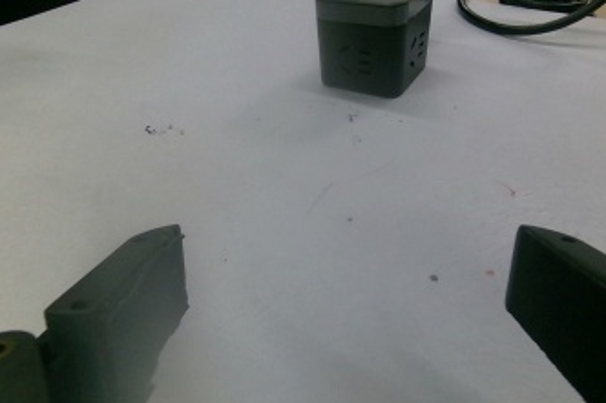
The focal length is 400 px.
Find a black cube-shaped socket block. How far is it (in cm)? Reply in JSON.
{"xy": [373, 31], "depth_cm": 23.0}
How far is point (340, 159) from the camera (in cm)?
21.4
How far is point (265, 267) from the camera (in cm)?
16.8
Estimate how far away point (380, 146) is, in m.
0.218
